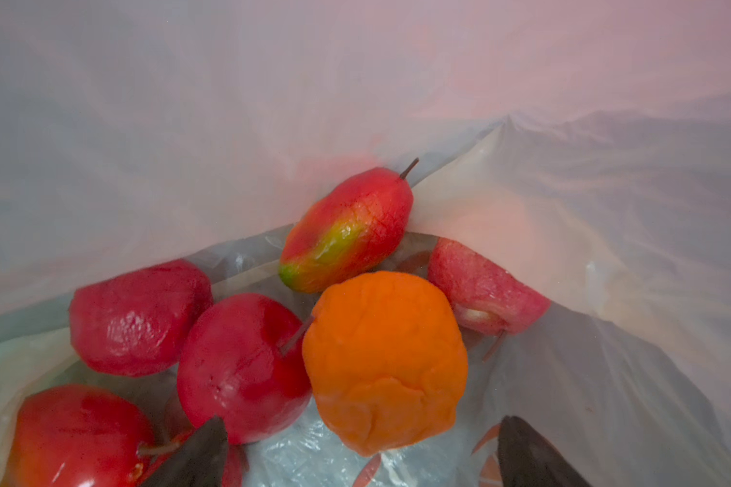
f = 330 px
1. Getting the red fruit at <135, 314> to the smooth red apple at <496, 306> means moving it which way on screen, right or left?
right
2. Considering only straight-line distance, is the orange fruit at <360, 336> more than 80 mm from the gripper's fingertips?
no
